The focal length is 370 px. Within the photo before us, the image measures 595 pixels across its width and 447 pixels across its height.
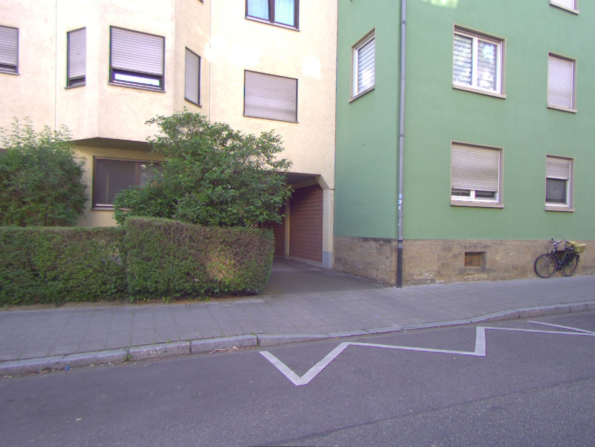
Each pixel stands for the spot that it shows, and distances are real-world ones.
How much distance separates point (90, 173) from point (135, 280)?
418cm

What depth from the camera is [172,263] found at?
653 cm

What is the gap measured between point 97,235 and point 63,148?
3731 millimetres

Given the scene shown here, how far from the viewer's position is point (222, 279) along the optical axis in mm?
6936

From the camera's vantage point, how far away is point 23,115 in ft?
22.5

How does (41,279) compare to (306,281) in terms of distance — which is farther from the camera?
(306,281)

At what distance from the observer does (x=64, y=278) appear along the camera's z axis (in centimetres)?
638

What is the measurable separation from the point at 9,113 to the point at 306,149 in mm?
7577

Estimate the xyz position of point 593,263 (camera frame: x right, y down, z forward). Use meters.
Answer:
(9.77, 1.27, 12.32)

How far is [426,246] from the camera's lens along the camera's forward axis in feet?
31.2

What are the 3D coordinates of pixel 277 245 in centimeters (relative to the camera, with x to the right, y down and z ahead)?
(-84, 91, 1554)

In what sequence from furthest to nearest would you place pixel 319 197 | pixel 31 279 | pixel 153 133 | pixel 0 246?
pixel 319 197 → pixel 153 133 → pixel 31 279 → pixel 0 246

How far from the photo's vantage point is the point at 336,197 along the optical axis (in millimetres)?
11466

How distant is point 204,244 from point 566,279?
10039mm

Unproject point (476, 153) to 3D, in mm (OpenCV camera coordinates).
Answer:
(4954, -1865, 10305)

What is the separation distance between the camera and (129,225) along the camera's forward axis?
628cm

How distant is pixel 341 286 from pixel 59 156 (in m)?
6.56

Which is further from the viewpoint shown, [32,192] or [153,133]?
[153,133]

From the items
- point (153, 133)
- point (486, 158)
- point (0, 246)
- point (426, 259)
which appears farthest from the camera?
point (486, 158)

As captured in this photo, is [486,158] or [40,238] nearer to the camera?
[40,238]

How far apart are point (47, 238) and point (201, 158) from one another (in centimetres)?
296

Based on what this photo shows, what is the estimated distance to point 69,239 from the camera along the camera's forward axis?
242 inches

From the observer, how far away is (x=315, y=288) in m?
8.33
